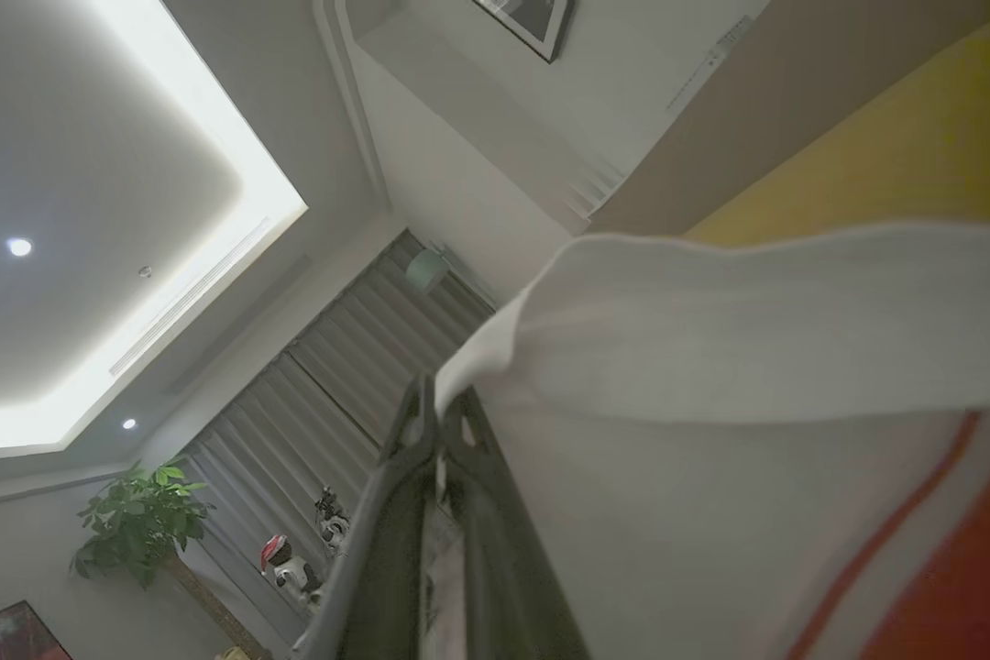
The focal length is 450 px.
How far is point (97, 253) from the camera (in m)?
2.161
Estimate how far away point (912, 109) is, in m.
0.466
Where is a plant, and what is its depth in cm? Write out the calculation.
Location: (146, 519)
Opposite edges: (104, 486), (169, 557)
Apparent size = √((169 − 104)² + (557 − 486)²) = 96 px
Physical size ≈ 60.0 cm
Depth = focal length × physical size / apparent size = 450 × 60.0 / 96 = 281.2 cm
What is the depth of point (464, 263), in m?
3.227
